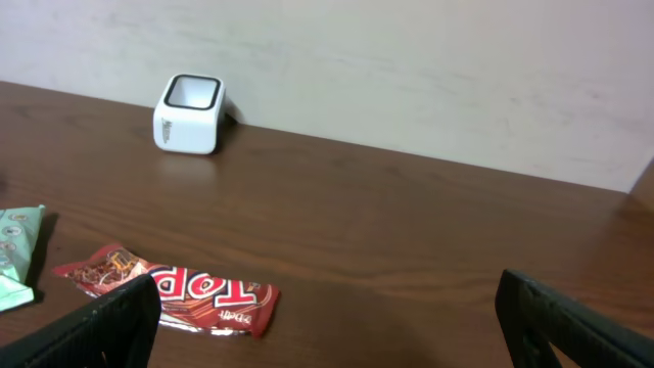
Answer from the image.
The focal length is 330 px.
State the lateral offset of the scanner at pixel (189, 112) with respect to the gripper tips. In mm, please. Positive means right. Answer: -188
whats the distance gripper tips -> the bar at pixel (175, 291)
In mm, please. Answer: 210
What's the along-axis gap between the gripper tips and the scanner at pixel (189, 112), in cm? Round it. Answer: 38
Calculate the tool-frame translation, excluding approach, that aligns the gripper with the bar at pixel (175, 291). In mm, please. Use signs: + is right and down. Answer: [-118, 116]
